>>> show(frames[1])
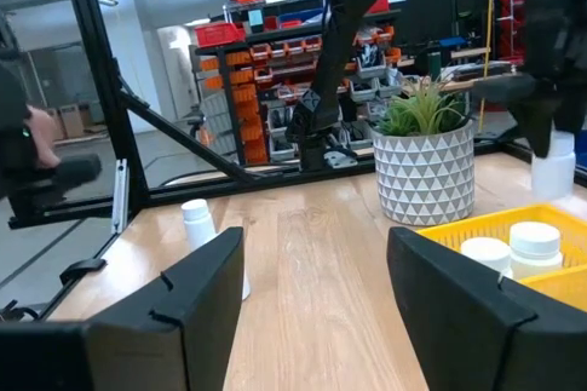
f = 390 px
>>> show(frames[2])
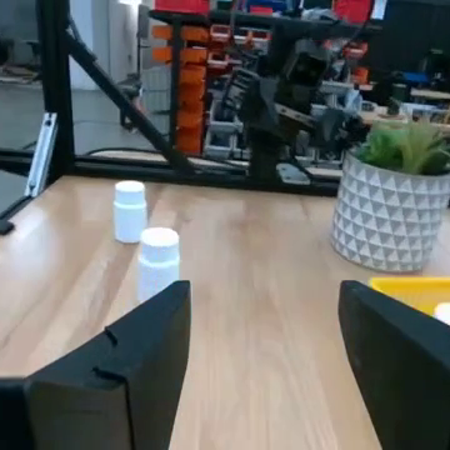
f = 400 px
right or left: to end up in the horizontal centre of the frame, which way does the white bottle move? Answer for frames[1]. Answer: left
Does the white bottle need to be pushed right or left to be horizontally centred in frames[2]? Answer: right
